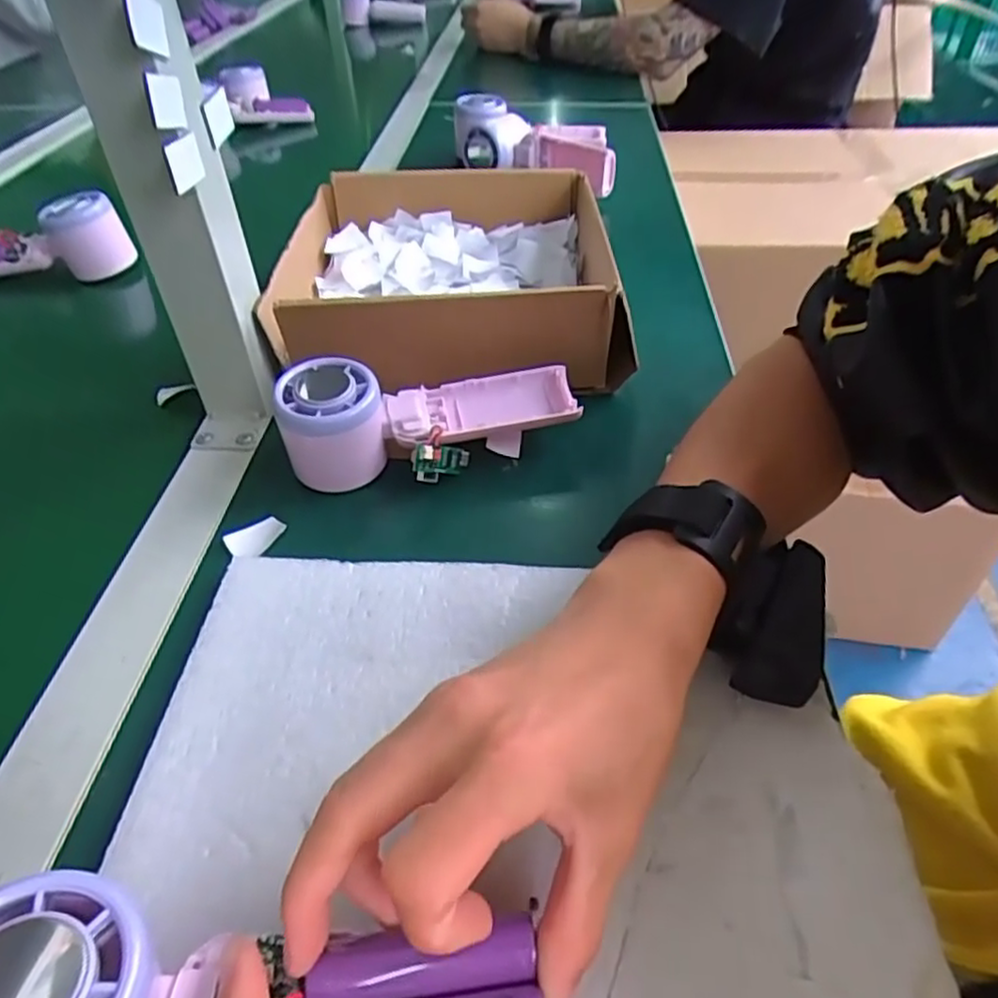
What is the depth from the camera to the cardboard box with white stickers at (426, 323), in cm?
49.7
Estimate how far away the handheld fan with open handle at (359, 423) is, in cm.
38.5
